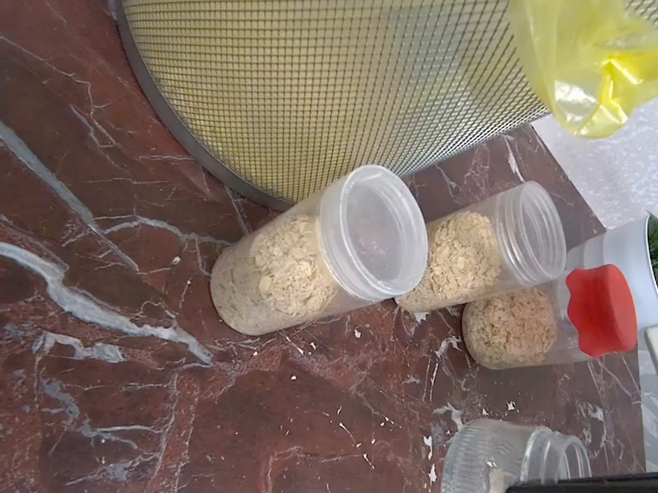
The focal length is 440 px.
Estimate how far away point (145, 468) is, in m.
0.213
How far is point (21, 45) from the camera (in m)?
0.212
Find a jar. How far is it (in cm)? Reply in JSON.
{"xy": [336, 256], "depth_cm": 17.6}
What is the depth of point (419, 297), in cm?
33.9
